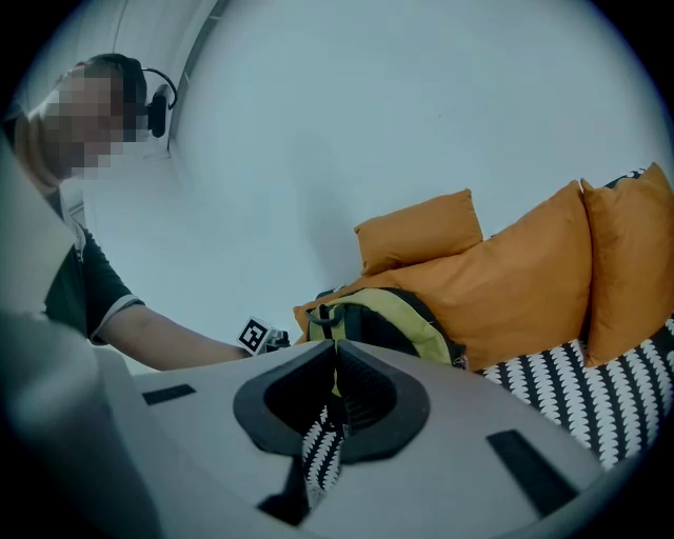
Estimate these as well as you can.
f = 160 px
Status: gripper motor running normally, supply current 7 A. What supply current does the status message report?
The status message reports a supply current of 7 A.
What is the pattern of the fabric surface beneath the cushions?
Black and white, in rows of jagged stripes
For this image, is the camera closer to the spot at <420, 285> or not, when compared with the spot at <308, 187>? Reply YES or NO.
YES.
how far the backpack seen at <396, 315> from the spot at <259, 253>
[mm] Digits only.
928
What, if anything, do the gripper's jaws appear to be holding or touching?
The gripper's jaws appear to be at the green and black bag, although it is not clear whether they are gripping it.
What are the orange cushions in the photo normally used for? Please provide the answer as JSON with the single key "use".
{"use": "supporting the body or head comfortably while sitting or lying down"}
What's the z-distance of the spot at <435, 203> from the camera, in mm? Digits only.
383
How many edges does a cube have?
Twelve edges
Estimate depth: the backpack seen at <396, 315>. [mm] Digits only.
271
